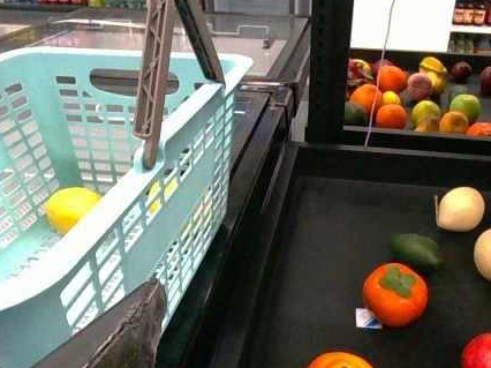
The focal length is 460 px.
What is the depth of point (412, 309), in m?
0.602
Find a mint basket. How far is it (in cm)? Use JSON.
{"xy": [9, 287], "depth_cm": 18.6}
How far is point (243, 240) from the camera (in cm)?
59.9
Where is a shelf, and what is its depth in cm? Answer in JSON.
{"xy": [308, 300], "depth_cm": 66.4}
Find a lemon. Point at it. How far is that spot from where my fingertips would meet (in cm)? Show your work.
Where the fingertips would meet: at (347, 297), depth ~ 10.2 cm
Lemon: at (70, 209), depth ~ 49.0 cm
Forward = object depth - fingertip depth = 49.0 - 10.2 = 38.8 cm
Right of the fingertips ~ -26.2 cm
Down from the fingertips ~ -1.2 cm
Distance = sqrt(forward**2 + right**2 + down**2) = sqrt(38.8**2 + (-26.2)**2 + (-1.2)**2) = 46.8 cm
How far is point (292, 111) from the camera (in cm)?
98.5
